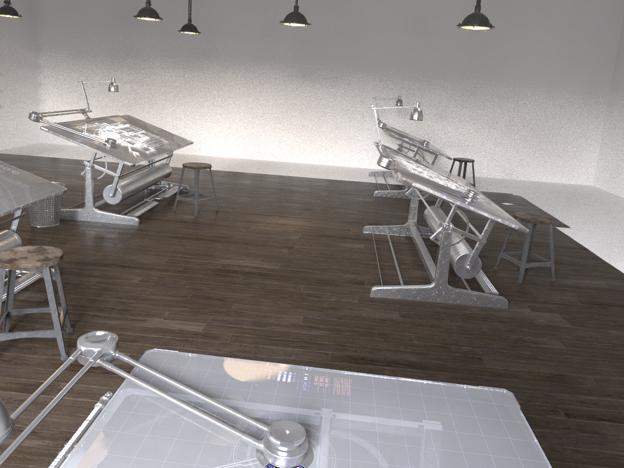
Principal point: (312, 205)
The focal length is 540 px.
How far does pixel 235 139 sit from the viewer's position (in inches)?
398

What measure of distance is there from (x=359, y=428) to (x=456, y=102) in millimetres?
9256

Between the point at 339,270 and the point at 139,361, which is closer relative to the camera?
the point at 139,361

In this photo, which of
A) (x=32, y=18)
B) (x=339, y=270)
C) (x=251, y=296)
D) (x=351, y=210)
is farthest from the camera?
(x=32, y=18)

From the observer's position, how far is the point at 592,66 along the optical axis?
946 centimetres

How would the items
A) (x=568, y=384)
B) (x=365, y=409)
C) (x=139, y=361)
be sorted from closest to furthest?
(x=365, y=409)
(x=139, y=361)
(x=568, y=384)

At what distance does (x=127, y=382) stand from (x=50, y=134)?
10.3 meters

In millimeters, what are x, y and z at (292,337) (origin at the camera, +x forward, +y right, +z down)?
(3185, -117, 780)

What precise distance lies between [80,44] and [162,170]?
16.0 feet

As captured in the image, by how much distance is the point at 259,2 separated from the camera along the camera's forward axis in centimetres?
956

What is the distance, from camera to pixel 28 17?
9.68 m

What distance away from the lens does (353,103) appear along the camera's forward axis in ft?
32.3

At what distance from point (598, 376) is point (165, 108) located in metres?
8.74

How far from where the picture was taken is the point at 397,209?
6.77 metres

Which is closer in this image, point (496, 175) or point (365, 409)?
point (365, 409)

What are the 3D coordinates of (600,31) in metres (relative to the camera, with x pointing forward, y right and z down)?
(9.32, 4.98, -3.01)

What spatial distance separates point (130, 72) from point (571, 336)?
8845mm

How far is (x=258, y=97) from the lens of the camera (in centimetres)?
993

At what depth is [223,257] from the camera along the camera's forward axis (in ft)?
14.8

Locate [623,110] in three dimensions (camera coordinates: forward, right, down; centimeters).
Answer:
(900, 520, -159)

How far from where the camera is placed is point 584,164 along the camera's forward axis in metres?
9.83

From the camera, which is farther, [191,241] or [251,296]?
[191,241]

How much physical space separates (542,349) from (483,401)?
7.42 feet
